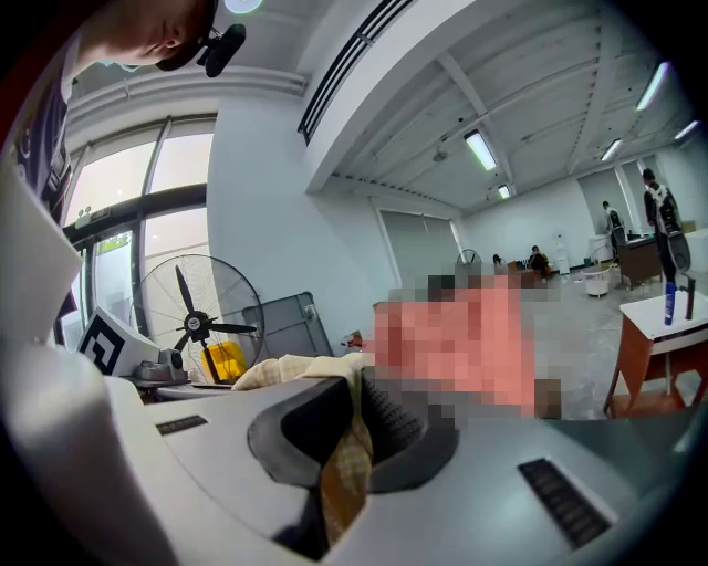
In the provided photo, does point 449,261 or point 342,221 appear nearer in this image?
point 342,221

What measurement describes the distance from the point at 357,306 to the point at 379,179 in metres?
2.213

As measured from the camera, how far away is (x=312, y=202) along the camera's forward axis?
2.095 meters

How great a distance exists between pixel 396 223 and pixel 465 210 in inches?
129.36

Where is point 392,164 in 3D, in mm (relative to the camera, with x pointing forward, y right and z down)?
(2268, 575, -1884)

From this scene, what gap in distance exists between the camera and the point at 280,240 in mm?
1787

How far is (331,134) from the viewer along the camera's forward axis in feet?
4.438

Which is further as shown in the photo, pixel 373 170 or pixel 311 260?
pixel 373 170

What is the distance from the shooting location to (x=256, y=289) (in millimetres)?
1568

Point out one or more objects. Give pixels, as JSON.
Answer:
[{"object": "cloth", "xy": [343, 460]}]

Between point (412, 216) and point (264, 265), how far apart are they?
3.279 metres

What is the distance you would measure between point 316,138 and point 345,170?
71.7 centimetres

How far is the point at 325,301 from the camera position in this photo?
6.467 ft

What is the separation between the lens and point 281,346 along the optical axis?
4.651 feet

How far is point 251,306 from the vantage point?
1.345 meters

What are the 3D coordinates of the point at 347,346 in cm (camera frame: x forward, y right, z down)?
(164.9, -7.7, 63.8)

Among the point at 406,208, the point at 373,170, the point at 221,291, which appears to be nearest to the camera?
the point at 221,291

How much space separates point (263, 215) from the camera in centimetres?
171.7
